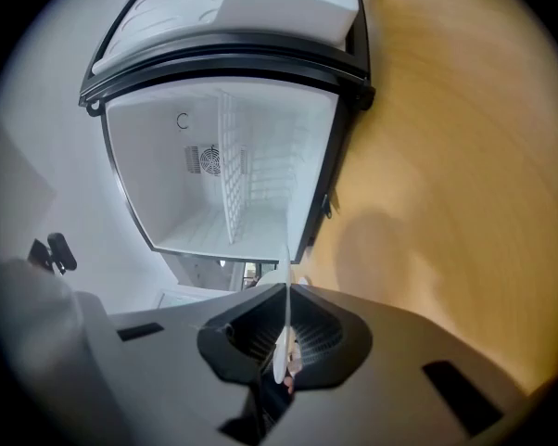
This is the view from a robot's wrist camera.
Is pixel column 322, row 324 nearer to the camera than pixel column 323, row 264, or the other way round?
pixel column 322, row 324
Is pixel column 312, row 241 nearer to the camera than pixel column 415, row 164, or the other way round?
pixel column 415, row 164
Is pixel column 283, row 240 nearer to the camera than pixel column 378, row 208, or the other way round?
pixel column 378, row 208
